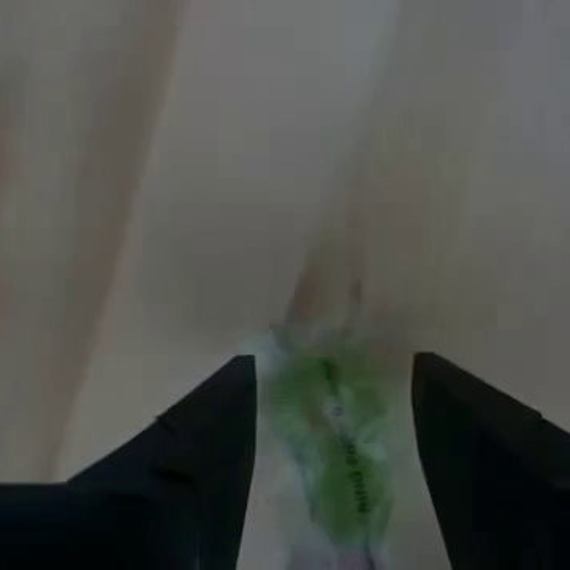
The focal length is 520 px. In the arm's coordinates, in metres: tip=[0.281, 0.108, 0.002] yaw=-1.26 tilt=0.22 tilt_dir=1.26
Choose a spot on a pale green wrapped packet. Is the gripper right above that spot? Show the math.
Pale green wrapped packet: at (328, 428)
Spot straight below the gripper: (327, 363)
Offset right in the picture: about 0.001 m
Offset up in the picture: about -0.016 m
Picture right, in the arm's axes = (cos(yaw), sin(yaw)) = (cos(-1.26), sin(-1.26)) = (0.306, -0.952)
Picture up, in the arm's axes = (-sin(yaw), cos(yaw)) = (0.952, 0.306)
Move = offset right * picture right + offset up * picture up = 0.001 * (0.306, -0.952) + (-0.016) * (0.952, 0.306) = (-0.015, -0.006) m
New position = tip + move = (0.281, 0.108) + (-0.015, -0.006) = (0.266, 0.102) m
Length of the move = sqrt((-0.015)^2 + (-0.006)^2) = 0.016 m
Lined up (within 0.02 m)? 0.016 < 0.02, so yes
